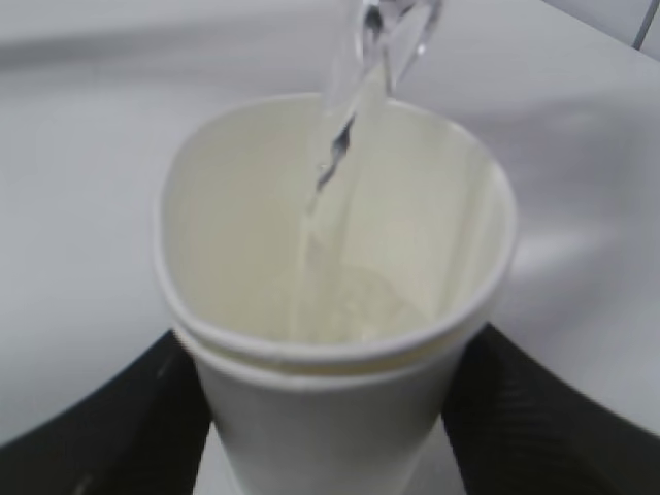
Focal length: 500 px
The surface at (150, 37) is it farther from camera than the surface at (85, 233)?
Yes.
The surface at (218, 174) is it farther from camera than the surface at (322, 65)?
No.
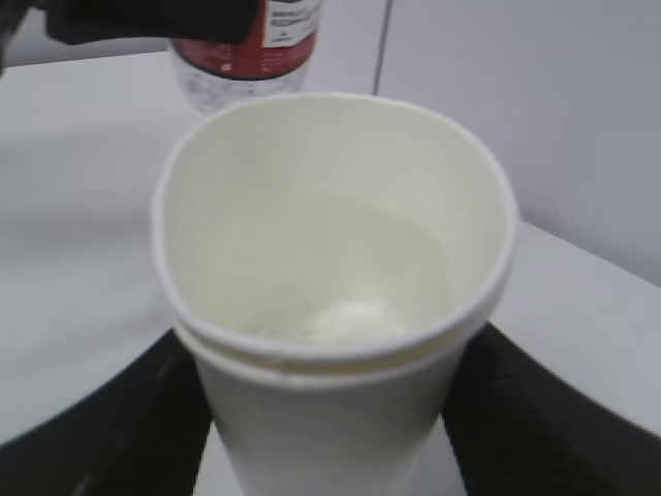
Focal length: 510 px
The surface at (49, 361) is it farther from camera than the surface at (380, 461)?
Yes.
The surface at (573, 68) is it farther from camera than the surface at (258, 297)?
Yes.
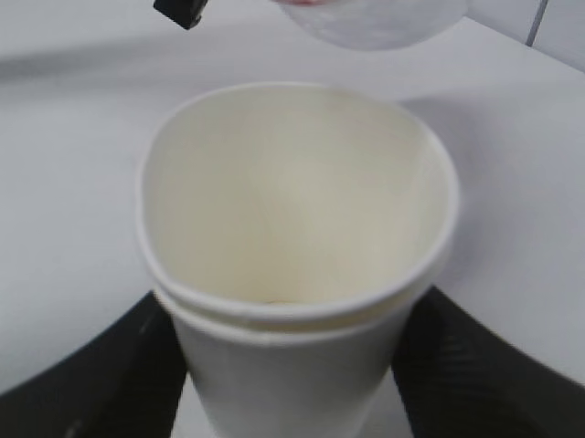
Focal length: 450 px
The surface at (109, 80) is it farther from camera than the surface at (249, 227)?
Yes.
The surface at (453, 159) is it farther from camera than the surface at (303, 407)?
Yes.
